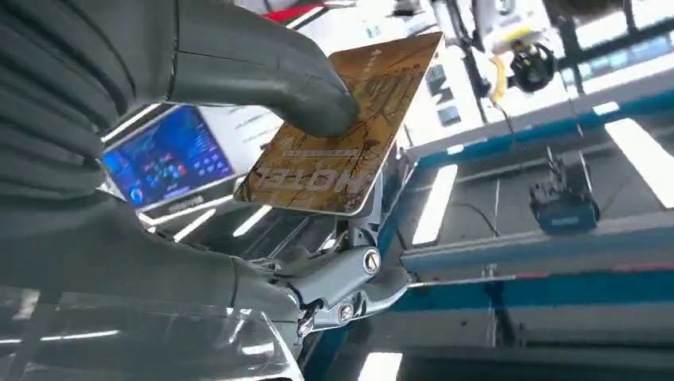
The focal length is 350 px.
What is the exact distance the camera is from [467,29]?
1.751 m

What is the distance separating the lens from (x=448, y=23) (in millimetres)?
1751

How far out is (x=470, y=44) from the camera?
1775 millimetres
